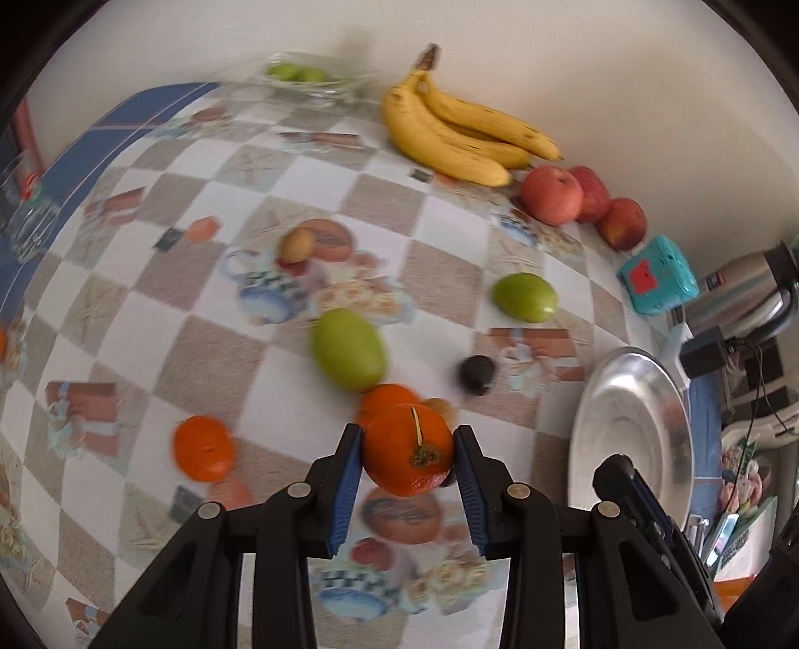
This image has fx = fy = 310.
If the gripper traveled in a straight line from the camera to each object, which trip would be longer, the tangerine at (x=375, y=400) or the orange at (x=409, y=445)?
=> the tangerine
First claim: the tangerine at (x=375, y=400) is nearer the camera than the orange at (x=409, y=445). Second claim: the orange at (x=409, y=445) is nearer the camera than the tangerine at (x=375, y=400). Which is true, the second claim or the first claim?
=> the second claim
